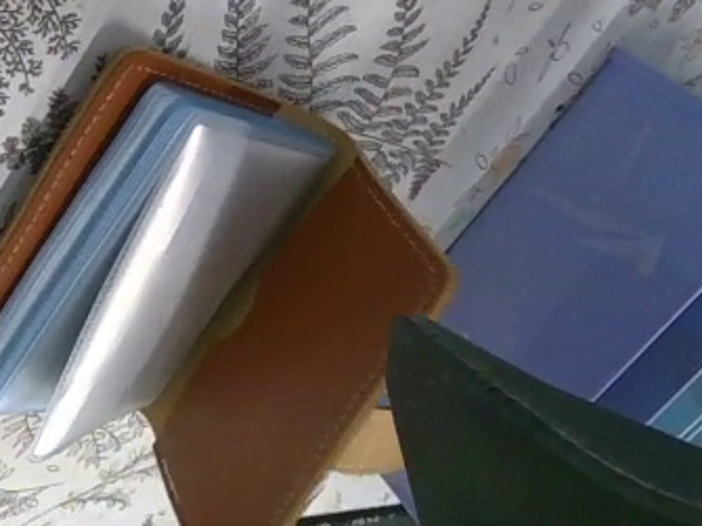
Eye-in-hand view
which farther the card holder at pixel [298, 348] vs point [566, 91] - Point [566, 91]
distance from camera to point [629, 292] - 12 inches
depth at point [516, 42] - 11 inches
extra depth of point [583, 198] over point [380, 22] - 3 inches
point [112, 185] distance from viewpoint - 7 inches
